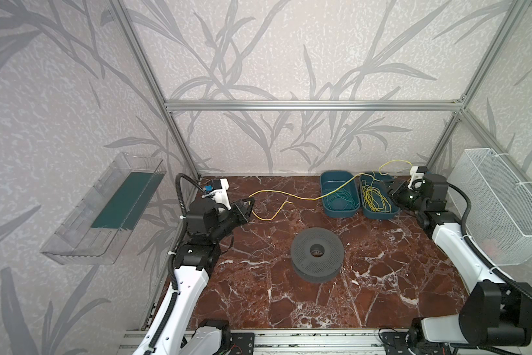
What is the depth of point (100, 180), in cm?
67.9
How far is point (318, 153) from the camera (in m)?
1.19
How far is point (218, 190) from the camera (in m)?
0.65
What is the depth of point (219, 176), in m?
1.24
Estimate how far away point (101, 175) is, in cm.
68.6
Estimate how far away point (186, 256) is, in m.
0.53
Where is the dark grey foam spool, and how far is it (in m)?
(321, 259), 0.873 m
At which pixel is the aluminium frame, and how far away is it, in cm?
(189, 156), 115.7 cm
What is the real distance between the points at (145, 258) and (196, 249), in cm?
50.5
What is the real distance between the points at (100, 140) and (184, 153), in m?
0.44
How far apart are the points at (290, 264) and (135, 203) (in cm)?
55.4
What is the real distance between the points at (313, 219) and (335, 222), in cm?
9.6
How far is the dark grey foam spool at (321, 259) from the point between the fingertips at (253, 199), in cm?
34.1
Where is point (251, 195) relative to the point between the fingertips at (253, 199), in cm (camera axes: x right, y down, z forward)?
-0.4, -1.1, -0.4
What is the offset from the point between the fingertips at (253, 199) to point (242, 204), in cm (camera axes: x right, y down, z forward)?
-1.2, 1.1, -9.1
